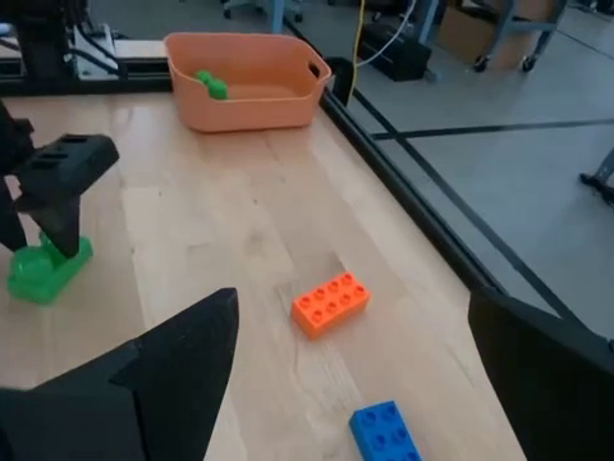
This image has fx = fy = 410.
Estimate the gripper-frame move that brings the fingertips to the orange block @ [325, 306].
left: 2 millimeters, down: 122 millimeters, forward: 202 millimeters
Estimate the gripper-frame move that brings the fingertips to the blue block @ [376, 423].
right: 31 millimeters, down: 164 millimeters, forward: 121 millimeters
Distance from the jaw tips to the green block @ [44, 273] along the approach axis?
185 millimeters
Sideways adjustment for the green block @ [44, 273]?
left: 217 millimeters
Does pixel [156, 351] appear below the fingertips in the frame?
yes
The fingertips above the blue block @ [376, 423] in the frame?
yes
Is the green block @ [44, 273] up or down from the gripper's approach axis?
down
